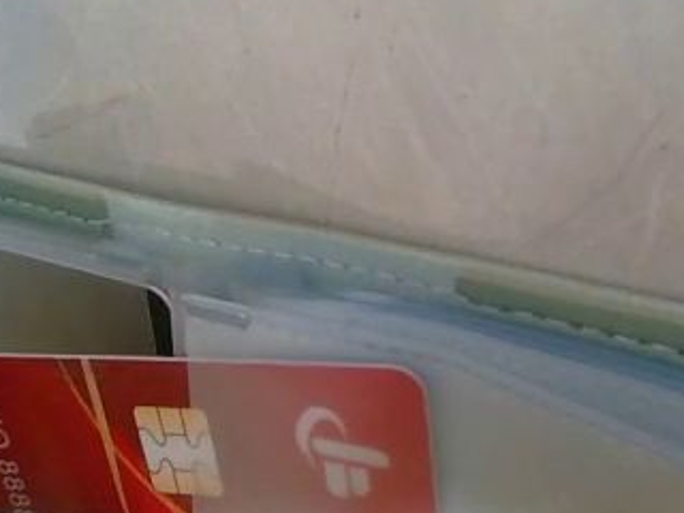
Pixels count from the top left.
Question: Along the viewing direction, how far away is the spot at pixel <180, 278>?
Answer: Around 90 millimetres.

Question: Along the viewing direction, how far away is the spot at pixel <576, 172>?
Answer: Around 69 millimetres.

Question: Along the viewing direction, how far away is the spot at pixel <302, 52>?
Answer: Around 79 millimetres.

